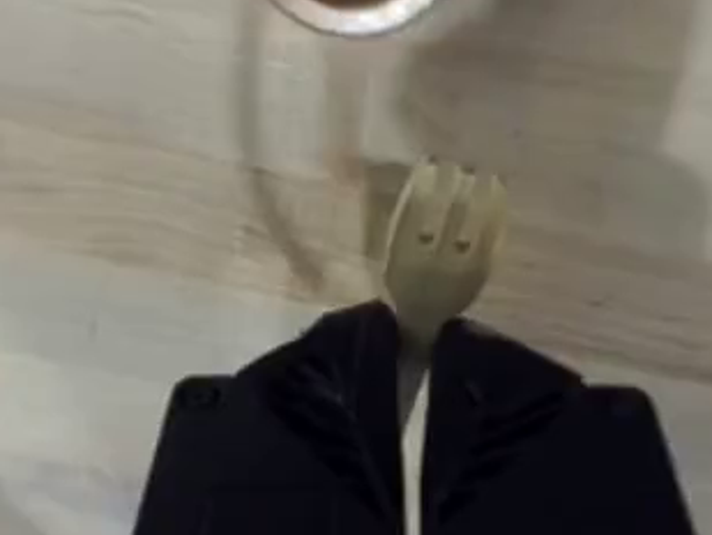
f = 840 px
how far is the point at (95, 370) from the point at (563, 282) in real life
Give it in centimeters. Round it. Answer: 18
how far is the fork located at (438, 238) from the point at (335, 215) in real life
Give it in centimeters. Round it. Answer: 11
how far is the point at (455, 513) from the point at (669, 74) in real life
Give it in centimeters. Round it. Answer: 19
how far is the point at (662, 337) from the point at (33, 439) in real life
Give it in centimeters. Round it. Answer: 25
Quick one: depth of the fork located at (438, 238)? Give it in centimeters. Round it. Answer: 19
Hey, which is nearer the camera, the point at (669, 74) or the point at (33, 439)? Answer: point at (669, 74)
What's the camera's distance to the point at (662, 337)? Give it in centimeters. Round it. Answer: 29
